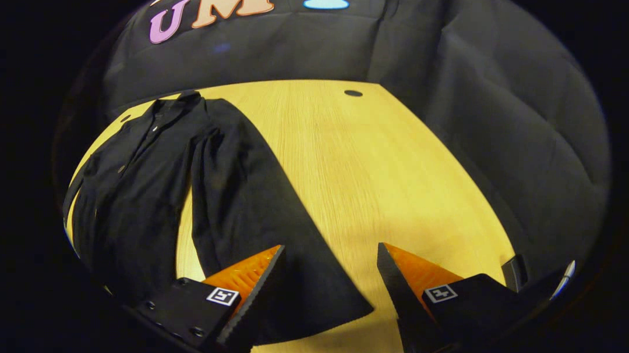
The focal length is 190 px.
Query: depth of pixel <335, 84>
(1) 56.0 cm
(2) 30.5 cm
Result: 1
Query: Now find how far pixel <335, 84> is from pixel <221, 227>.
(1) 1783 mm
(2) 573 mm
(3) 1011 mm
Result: 2
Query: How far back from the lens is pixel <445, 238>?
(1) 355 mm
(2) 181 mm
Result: 2
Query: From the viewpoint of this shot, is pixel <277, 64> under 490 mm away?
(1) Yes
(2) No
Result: 2
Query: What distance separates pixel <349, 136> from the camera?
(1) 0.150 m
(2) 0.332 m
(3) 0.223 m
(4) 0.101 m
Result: 2
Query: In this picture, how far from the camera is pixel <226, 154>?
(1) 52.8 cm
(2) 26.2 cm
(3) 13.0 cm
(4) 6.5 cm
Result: 2
